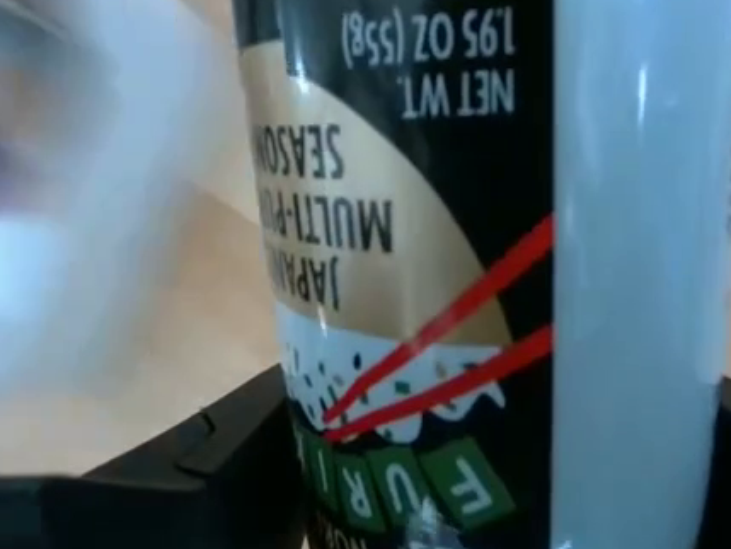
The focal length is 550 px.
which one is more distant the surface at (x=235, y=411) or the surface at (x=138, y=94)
The surface at (x=138, y=94).
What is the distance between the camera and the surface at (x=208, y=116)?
About 247 mm.
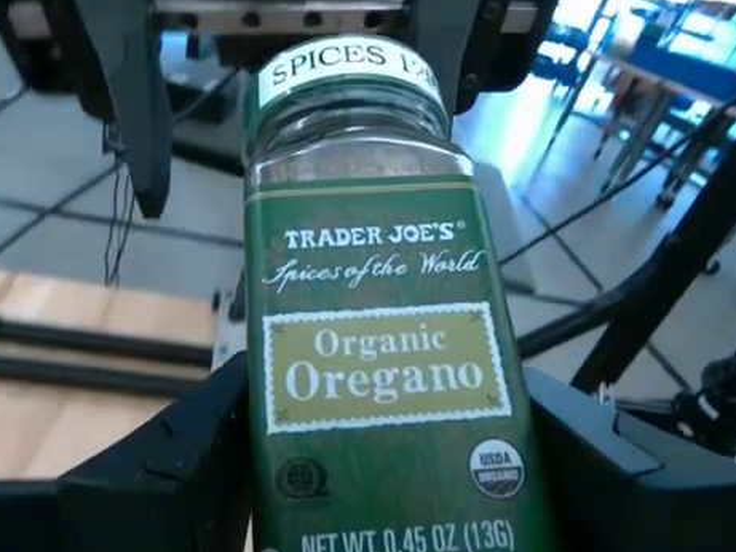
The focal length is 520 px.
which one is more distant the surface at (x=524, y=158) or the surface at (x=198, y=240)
The surface at (x=524, y=158).
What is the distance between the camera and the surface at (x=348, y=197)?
About 90 mm.
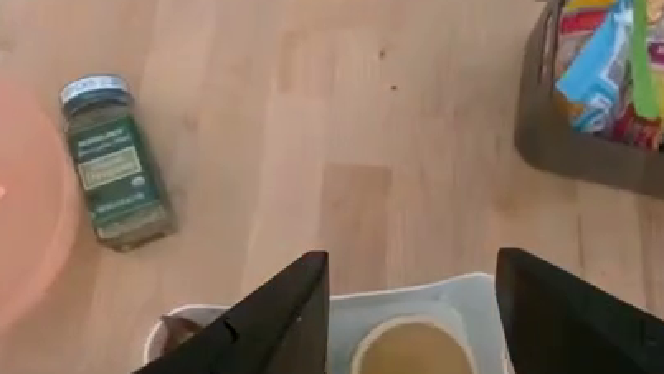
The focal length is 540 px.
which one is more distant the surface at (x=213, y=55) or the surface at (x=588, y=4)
The surface at (x=213, y=55).
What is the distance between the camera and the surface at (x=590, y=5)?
About 308 mm.
